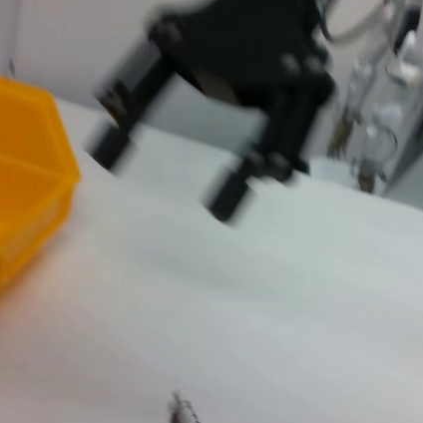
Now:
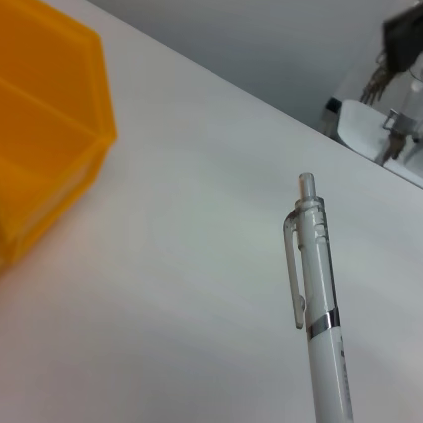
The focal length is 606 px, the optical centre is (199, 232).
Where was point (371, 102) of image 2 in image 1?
[338, 156]
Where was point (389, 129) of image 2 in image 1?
[357, 174]
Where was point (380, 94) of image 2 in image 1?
[343, 147]
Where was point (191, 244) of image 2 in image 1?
[164, 263]
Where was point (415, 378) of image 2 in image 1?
[389, 344]
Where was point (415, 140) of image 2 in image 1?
[382, 178]
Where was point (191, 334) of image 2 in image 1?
[173, 331]
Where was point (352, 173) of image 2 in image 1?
[308, 192]
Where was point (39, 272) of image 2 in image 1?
[29, 299]
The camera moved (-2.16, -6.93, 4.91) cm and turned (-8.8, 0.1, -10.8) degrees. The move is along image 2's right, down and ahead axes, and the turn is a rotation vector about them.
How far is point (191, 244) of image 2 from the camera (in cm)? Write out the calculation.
Match in image 1: (164, 263)
Lens distortion: small
With the camera's turn undone = (164, 263) rotated by (8.8, -0.1, 10.8) degrees = (166, 163)
Disparity in y = 163 - 244 = -81 px
Pixels from centre = 163 - 232 = -69 px
Depth = (focal length * move down - pixels from centre * move ahead) / disparity = (606 * (-6.93) - (-69) * 4.91) / (-81) = (-4199.58 - (-338.79)) / (-81) = -3860.79 / (-81) = 47.7 cm
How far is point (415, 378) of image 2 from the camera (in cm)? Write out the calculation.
Match in image 1: (389, 344)
Lens distortion: small
With the camera's turn undone = (389, 344) rotated by (8.8, -0.1, 10.8) degrees = (369, 283)
Disparity in y = 283 - 378 = -95 px
Pixels from centre = 283 - 232 = 51 px
Depth = (focal length * move down - pixels from centre * move ahead) / disparity = (606 * (-6.93) - 51 * 4.91) / (-95) = (-4199.58 - 250.41) / (-95) = -4449.99 / (-95) = 46.8 cm
